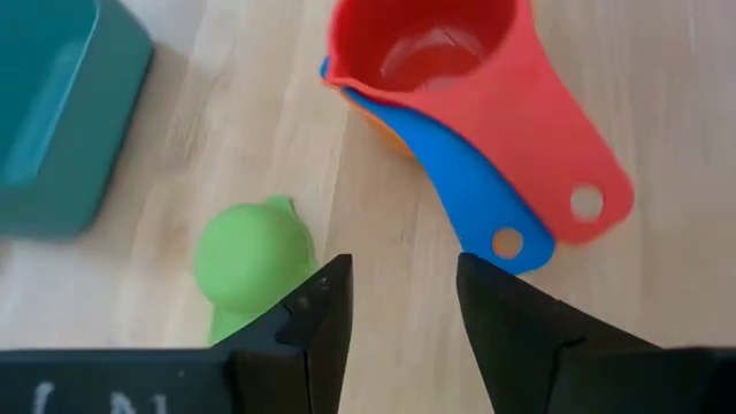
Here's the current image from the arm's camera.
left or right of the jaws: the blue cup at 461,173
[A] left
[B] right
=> [B]
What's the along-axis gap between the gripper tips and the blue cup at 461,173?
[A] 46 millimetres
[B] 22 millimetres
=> [B]
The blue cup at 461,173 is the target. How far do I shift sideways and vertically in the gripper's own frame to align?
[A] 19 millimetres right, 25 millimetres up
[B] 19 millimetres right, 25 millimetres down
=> [A]
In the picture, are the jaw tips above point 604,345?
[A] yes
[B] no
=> [A]
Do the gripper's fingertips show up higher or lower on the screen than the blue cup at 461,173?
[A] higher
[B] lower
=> [B]
